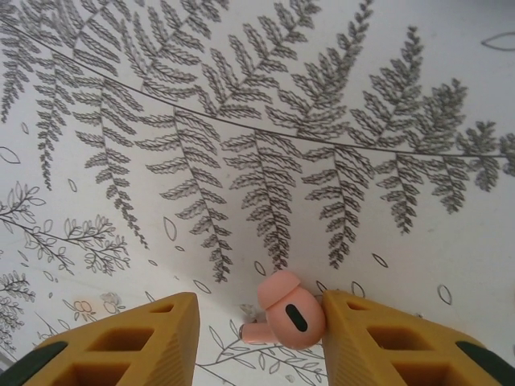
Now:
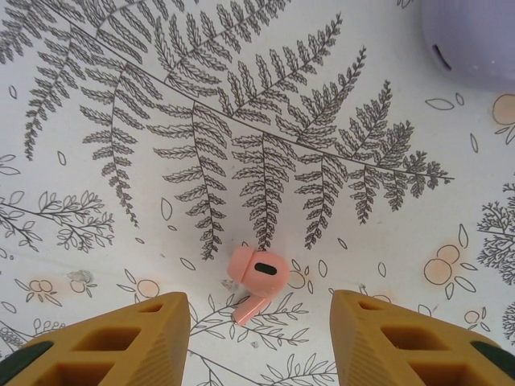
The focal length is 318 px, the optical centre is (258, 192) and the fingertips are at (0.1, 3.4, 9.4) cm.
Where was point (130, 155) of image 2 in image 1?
[127, 175]
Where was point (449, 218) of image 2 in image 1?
out of view
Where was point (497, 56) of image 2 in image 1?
out of view
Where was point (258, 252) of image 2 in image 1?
[274, 273]
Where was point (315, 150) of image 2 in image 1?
[323, 143]
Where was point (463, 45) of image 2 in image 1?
out of view
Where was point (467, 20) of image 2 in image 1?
out of view
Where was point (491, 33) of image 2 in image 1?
out of view
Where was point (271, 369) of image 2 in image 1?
out of view
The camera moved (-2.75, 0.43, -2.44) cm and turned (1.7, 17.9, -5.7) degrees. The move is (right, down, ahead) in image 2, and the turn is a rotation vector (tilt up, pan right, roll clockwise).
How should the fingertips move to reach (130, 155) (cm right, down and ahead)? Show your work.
Match in image 1: (127, 175)
Lens distortion: small
Corrected for the turn = (127, 175) rotated by (-1.7, -17.9, 5.7) degrees = (-8, 161)
Shift in x = -8 - 130 = -138 px
Pixels from centre = -8 - 258 = -266 px
Depth = (focal length × move right - pixels from centre × move ahead) / shift = (318 × (-2.75) - (-266) × (-2.44)) / (-138) = (-874.5 - 649.04) / (-138) = -1523.54 / (-138) = 11.0 cm
Right of the camera = (x - centre x) × depth / focal length = (130 - 258) × 11.0 / 318 = -4.4 cm
Down from the camera = (y - centre y) × depth / focal length = (155 - 192) × 11.0 / 318 = -1.3 cm
Offset = (right, down, depth) - fingertips = (-4.4, -1.3, 11.0) - (0.1, 3.4, 9.4) = (-4.5, -4.7, 1.6) cm
If I closed now, would that point be between the fingertips? no
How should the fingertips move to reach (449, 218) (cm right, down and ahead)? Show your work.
Match in image 1: out of view, so can't triangulate
Estimated depth ≈ 11.1 cm
Right of the camera = (x - centre x) × depth / focal length = (449 - 258) × 11.1 / 318 = 6.7 cm
Down from the camera = (y - centre y) × depth / focal length = (218 - 192) × 11.1 / 318 = 0.9 cm
Offset = (right, down, depth) - fingertips = (6.7, 0.9, 11.1) - (0.1, 3.4, 9.4) = (6.6, -2.5, 1.7) cm
If I closed now, would that point be between the fingertips? no
